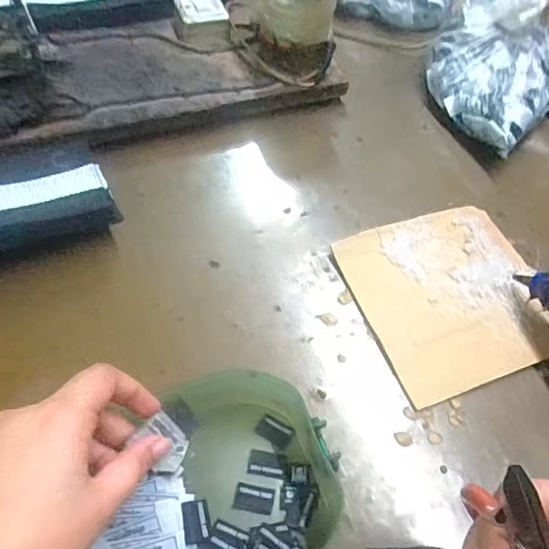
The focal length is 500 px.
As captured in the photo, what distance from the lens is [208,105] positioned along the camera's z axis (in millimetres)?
495

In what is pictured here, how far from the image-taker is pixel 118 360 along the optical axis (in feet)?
1.190

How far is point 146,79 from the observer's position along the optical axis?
508 millimetres

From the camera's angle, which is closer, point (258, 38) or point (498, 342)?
point (498, 342)

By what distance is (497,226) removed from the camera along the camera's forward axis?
0.448 m

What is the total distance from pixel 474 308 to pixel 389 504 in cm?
17.4

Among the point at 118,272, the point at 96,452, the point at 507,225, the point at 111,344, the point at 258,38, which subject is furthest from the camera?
the point at 258,38

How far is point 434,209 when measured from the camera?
467mm

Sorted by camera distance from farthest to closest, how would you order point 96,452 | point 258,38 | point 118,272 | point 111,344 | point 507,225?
point 258,38 → point 507,225 → point 118,272 → point 111,344 → point 96,452

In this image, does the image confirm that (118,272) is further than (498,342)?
Yes

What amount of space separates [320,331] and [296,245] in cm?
8.4

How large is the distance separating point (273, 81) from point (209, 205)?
0.506 feet

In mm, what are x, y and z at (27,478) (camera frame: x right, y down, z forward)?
(-96, 80, 192)

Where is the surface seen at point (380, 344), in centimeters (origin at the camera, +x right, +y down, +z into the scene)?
(8.2, 5.4, 37.4)

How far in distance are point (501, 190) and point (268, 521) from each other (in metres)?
0.382

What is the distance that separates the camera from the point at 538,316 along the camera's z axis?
389 mm

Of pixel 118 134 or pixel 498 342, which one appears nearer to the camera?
pixel 498 342

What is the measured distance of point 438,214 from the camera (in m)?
0.448

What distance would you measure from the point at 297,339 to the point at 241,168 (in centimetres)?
18.2

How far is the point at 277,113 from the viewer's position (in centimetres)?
51.8

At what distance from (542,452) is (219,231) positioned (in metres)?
0.305

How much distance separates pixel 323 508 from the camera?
29.8 centimetres

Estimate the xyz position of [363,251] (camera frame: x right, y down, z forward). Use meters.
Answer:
(0.076, -0.018, 0.423)
